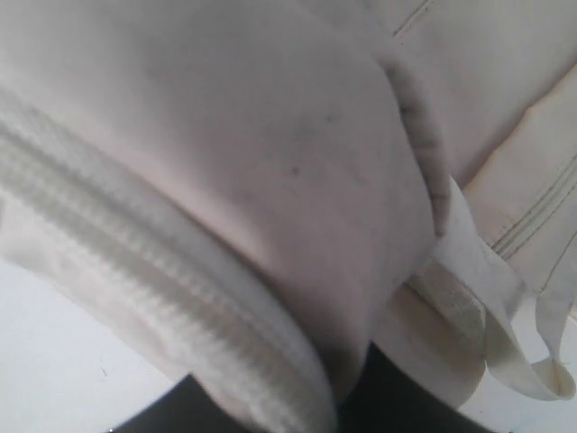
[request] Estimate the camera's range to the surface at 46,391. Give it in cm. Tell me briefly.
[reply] Around 24.0 centimeters.
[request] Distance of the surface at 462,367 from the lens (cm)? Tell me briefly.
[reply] Maybe 19.4 centimeters.
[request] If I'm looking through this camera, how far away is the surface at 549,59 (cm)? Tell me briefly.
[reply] The depth is 20.3 centimeters.
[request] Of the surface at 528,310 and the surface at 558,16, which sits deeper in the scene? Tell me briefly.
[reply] The surface at 528,310, I'd say.
